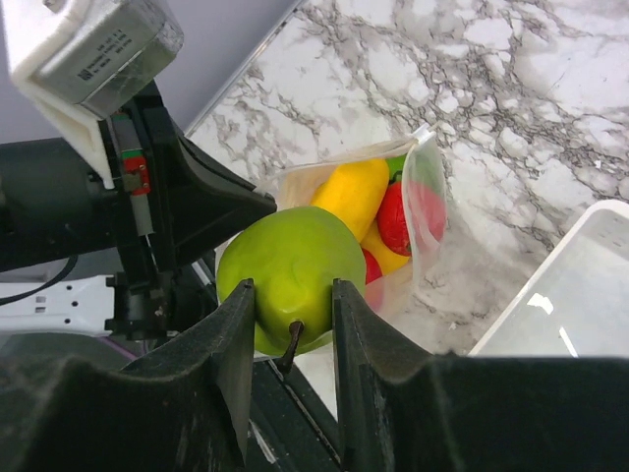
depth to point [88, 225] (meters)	0.173
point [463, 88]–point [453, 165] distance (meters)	0.099
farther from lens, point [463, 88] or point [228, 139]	point [228, 139]
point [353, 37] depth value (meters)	0.539
